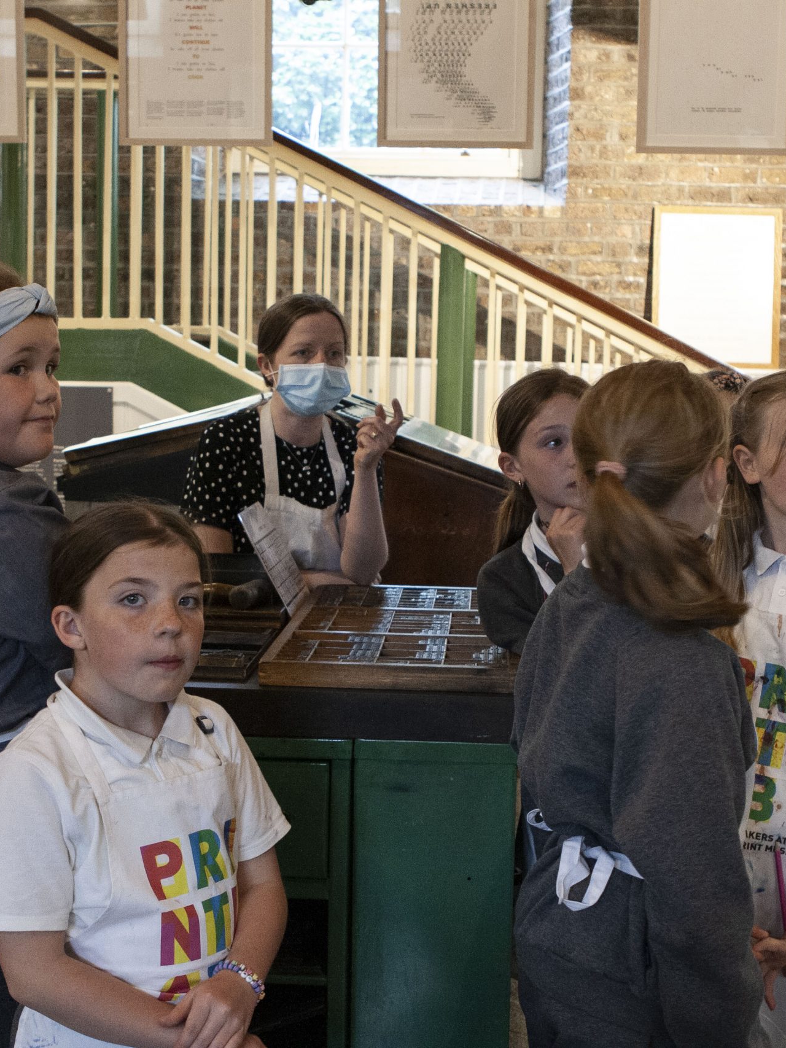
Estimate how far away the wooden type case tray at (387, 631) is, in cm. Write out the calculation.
Opposite edges: (265, 652), (518, 658)
Actual span ≈ 38.4 cm
Span in the image = sqrt((518 - 265)^2 + (658 - 652)^2) = 253 px
Focal length ≈ 1310 px
Distance from the camera = focal length * actual span / span in the image = 1310 * 38.4 / 253 = 198.8 cm
